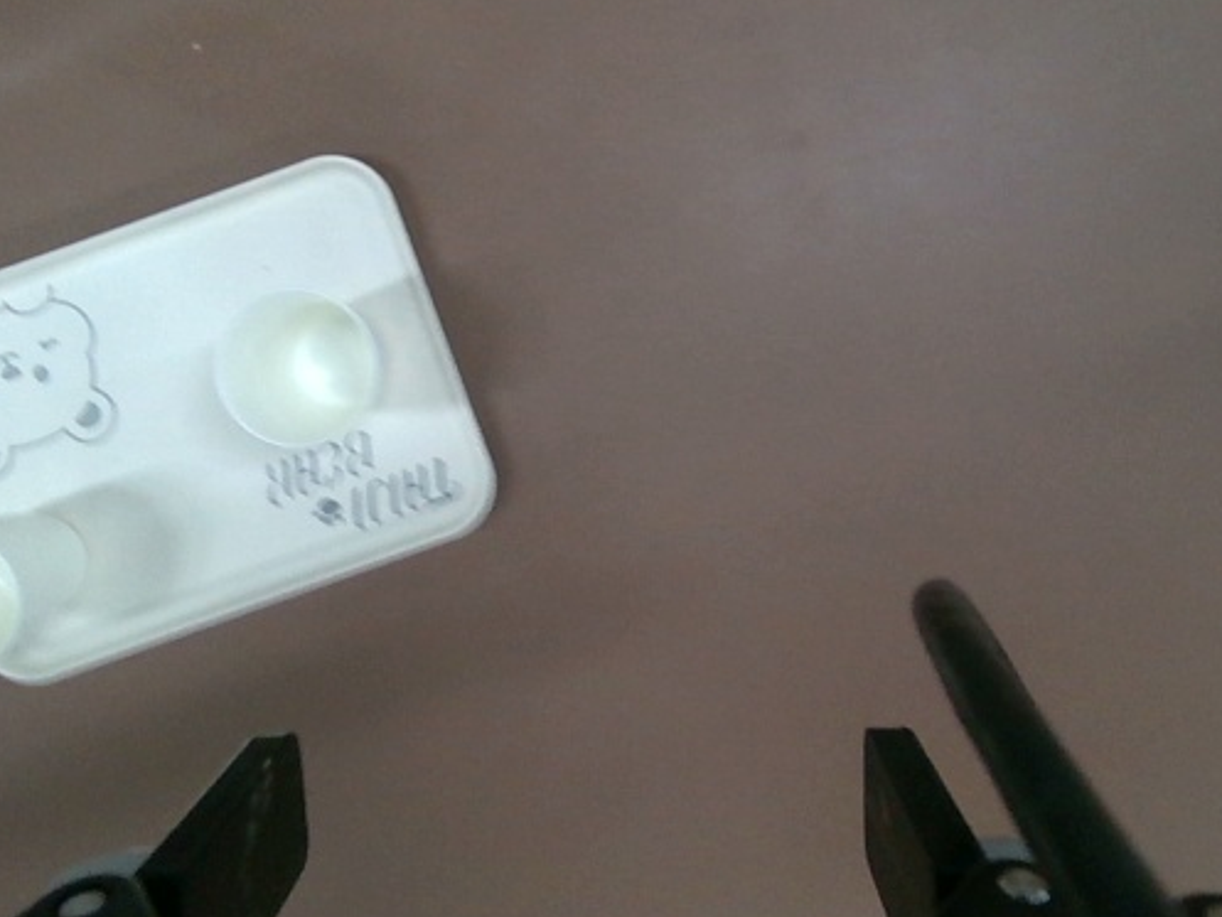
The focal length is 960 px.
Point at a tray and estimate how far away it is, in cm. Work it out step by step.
Pixel: (45, 382)
Opposite edges: (108, 231), (243, 611)
Apparent size = sqrt((243 - 108)^2 + (611 - 231)^2) = 403 px
Real size: about 22.4 cm
Distance = focal length * real size / apparent size = 960 * 22.4 / 403 = 53.4 cm
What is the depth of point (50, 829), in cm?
55.0
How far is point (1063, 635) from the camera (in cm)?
55.7
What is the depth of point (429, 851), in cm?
55.7
